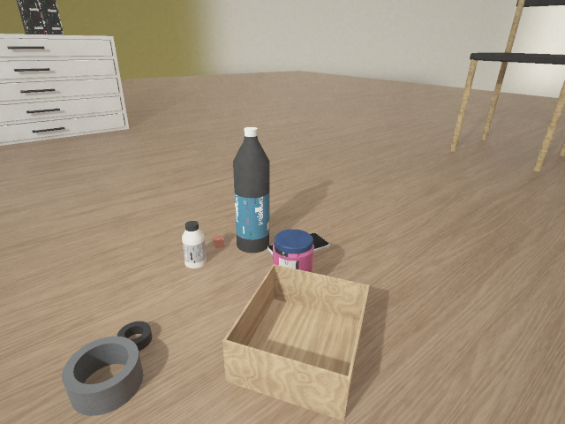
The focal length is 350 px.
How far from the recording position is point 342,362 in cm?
59.8

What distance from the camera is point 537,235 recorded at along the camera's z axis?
1.018m

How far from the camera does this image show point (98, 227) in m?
1.011

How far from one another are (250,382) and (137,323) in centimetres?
24.9

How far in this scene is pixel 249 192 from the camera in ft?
2.724

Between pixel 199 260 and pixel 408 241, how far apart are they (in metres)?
0.564

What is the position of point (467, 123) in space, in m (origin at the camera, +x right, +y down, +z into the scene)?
(1.294, -0.621, 2.449)

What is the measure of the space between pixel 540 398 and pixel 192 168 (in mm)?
1317

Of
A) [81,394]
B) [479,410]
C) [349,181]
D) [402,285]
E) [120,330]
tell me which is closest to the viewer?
[81,394]

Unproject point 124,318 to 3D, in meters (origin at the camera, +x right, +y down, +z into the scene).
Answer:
(-0.309, 0.208, 0.686)

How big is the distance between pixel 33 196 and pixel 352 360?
3.969 ft

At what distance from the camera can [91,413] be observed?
0.507m

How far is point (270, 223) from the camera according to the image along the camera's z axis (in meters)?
1.056

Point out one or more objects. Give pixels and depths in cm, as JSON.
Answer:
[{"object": "bottle", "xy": [193, 246], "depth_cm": 81.3}]

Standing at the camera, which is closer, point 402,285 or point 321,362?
point 321,362

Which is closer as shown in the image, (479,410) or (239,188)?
(479,410)

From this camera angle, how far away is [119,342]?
57.1 centimetres

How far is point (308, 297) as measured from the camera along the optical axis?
0.708 metres
